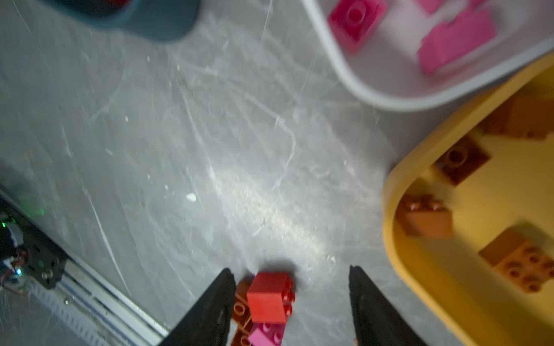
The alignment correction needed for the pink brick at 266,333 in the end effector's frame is 2.4 cm to the left and 15.2 cm down.
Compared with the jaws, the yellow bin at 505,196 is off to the right.
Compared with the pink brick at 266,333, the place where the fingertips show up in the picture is higher.
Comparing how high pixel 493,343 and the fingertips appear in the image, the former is lower.
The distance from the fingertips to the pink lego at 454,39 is 17.9 cm.
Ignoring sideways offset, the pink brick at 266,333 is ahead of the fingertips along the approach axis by 5.1 cm.
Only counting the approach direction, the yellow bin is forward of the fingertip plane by 7.6 cm.
